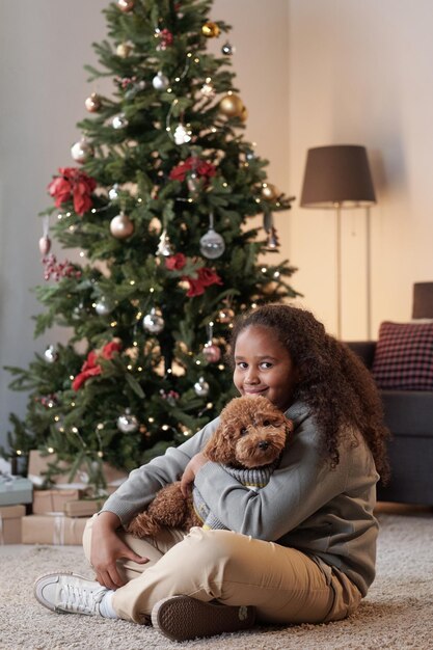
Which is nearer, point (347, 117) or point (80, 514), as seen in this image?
point (80, 514)

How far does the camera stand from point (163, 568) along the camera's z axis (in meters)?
1.98

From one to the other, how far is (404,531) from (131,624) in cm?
169

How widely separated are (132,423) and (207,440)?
1264 mm

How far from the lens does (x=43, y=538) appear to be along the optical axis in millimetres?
3438

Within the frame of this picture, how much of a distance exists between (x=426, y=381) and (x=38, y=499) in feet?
5.50

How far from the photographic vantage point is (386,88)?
5.55m

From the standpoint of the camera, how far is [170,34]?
3.58 meters

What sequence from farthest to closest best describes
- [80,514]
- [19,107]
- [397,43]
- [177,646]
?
[397,43] → [19,107] → [80,514] → [177,646]

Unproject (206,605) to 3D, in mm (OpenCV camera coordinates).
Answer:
(-20, 544, 2006)

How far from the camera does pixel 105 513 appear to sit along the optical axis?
219 centimetres

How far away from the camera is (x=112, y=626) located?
2119 mm

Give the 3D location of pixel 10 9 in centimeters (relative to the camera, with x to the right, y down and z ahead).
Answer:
(-86, -132, 434)

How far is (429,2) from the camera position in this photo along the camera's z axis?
537cm

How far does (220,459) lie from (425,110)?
3.78 metres

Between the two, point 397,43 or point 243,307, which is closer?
point 243,307

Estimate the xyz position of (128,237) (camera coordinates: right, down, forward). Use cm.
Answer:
(-30, -30, 357)

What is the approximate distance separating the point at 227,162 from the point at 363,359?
124 cm

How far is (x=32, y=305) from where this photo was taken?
4.35m

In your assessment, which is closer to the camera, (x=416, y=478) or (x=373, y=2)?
(x=416, y=478)

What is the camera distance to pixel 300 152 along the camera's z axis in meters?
5.94

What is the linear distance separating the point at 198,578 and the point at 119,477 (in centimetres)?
167

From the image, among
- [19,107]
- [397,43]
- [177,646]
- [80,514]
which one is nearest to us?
[177,646]
